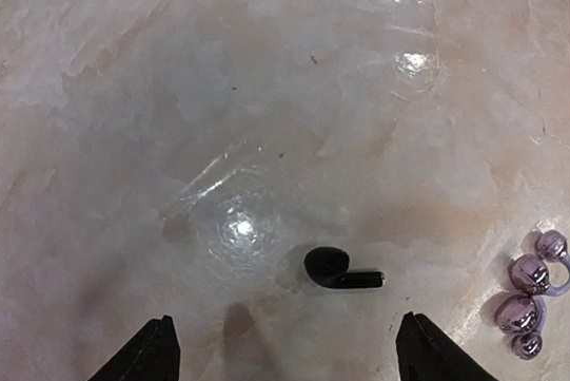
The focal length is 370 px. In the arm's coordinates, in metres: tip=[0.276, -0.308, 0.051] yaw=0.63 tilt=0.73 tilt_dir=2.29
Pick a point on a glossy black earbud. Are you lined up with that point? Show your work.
Glossy black earbud: pixel (327, 263)
Going straight down, the gripper lands at: (296, 312)
Error right in the image ≈ 0.012 m
Error up in the image ≈ 0.020 m
Image right, in the arm's axes = (cos(yaw), sin(yaw)) = (cos(0.63), sin(0.63)) = (0.808, 0.589)
Image up, in the arm's axes = (-sin(yaw), cos(yaw)) = (-0.589, 0.808)
Move = error right · image right + error up · image up = 0.012 · (0.808, 0.589) + 0.020 · (-0.589, 0.808) = (-0.002, 0.023) m
Goal = tip + move = (0.276, -0.308) + (-0.002, 0.023) = (0.274, -0.285) m
Distance to move = √((-0.002)² + 0.023²) = 0.023 m
Lined up (within 0.02 m)? 0.023 ≥ 0.02, so no
